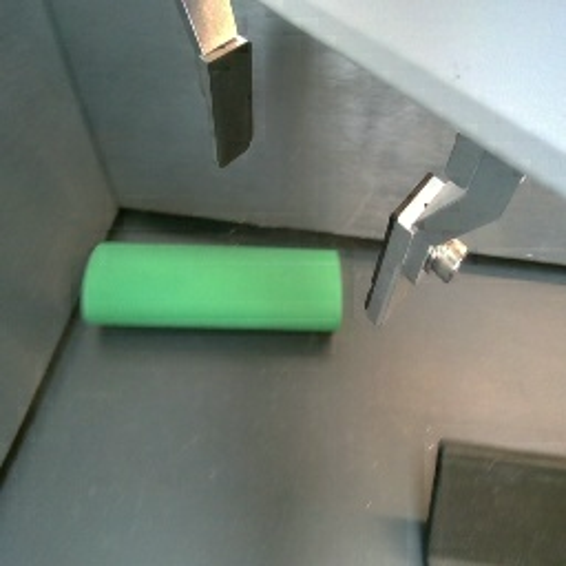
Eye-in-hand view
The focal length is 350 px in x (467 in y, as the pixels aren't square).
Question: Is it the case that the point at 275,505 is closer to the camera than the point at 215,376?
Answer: Yes

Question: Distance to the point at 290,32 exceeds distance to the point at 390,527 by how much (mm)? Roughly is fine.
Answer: 77 mm

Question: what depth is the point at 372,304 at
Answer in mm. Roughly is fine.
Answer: 135 mm

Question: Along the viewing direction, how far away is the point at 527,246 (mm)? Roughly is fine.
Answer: 245 mm

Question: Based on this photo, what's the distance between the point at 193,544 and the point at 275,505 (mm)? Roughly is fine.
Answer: 41 mm

